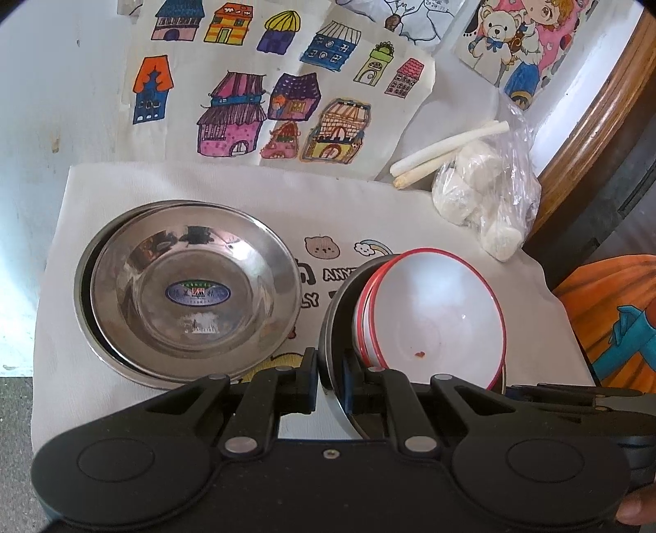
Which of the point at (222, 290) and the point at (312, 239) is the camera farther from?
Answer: the point at (312, 239)
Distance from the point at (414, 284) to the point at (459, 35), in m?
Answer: 0.373 metres
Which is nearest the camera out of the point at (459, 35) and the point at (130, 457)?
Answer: the point at (130, 457)
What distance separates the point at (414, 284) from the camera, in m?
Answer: 0.169 metres
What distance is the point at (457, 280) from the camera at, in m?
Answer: 0.169 metres
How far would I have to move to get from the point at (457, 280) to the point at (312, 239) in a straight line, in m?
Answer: 0.185 metres
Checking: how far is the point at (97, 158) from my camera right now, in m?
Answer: 0.254 metres
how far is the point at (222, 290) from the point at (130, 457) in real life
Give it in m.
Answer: 0.190 metres
